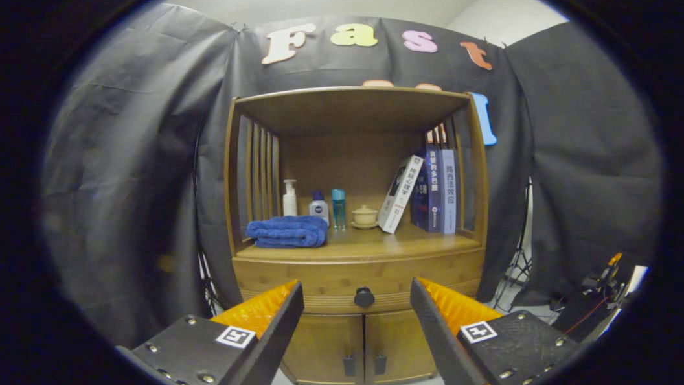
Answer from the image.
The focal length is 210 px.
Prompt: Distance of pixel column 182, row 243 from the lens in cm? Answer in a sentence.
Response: Pixel column 182, row 243 appears at a camera distance of 65.1 cm.

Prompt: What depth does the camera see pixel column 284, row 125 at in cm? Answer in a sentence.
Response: Pixel column 284, row 125 sits 60.9 cm from the camera.

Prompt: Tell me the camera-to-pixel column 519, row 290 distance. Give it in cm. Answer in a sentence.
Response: Along the camera's viewing axis, pixel column 519, row 290 is 92.2 cm out.

